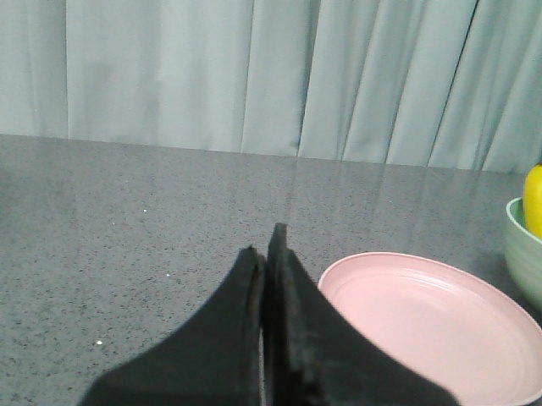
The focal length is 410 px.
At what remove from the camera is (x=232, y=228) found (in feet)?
1.733

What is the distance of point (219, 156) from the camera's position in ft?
2.582

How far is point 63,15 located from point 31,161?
0.246 metres

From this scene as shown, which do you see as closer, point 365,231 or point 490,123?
point 365,231

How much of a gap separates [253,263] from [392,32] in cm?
76.0

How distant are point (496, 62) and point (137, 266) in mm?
767

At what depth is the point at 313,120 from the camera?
2.662ft

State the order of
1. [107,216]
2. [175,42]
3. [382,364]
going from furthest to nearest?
[175,42] → [107,216] → [382,364]

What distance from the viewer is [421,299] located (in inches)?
16.69

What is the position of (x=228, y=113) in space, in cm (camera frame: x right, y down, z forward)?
(-8.3, -13.5, 79.1)

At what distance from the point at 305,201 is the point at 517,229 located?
0.297m

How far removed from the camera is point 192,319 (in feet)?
0.259

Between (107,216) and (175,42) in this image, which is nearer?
(107,216)

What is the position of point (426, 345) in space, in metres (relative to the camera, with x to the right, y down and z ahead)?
(0.135, 0.140, 0.364)

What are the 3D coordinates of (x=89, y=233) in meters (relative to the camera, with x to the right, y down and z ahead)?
(-0.209, 0.056, 0.479)

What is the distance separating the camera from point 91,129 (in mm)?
773

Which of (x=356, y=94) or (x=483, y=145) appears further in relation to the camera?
(x=483, y=145)

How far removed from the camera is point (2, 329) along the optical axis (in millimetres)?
330

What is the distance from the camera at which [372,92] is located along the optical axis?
2.661 ft

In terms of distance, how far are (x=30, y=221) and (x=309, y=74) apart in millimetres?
522

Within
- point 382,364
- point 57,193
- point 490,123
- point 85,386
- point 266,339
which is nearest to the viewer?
point 382,364

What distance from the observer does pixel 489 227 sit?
2.047 ft

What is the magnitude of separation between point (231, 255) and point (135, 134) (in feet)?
1.372
